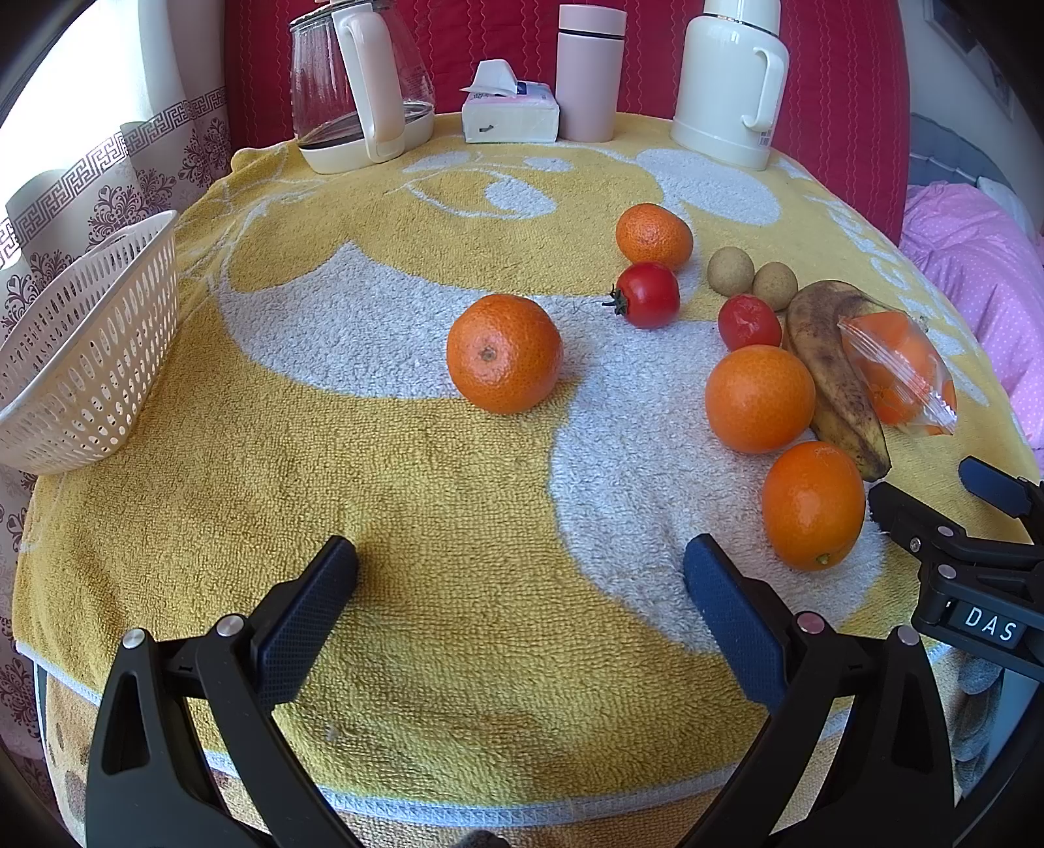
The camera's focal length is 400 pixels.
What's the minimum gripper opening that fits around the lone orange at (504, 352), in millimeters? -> about 37 millimeters
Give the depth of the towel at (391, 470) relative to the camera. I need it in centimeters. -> about 12.8 centimeters
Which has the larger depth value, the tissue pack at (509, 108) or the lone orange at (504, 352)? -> the tissue pack
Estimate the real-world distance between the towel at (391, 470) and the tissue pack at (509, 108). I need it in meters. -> about 0.356 meters
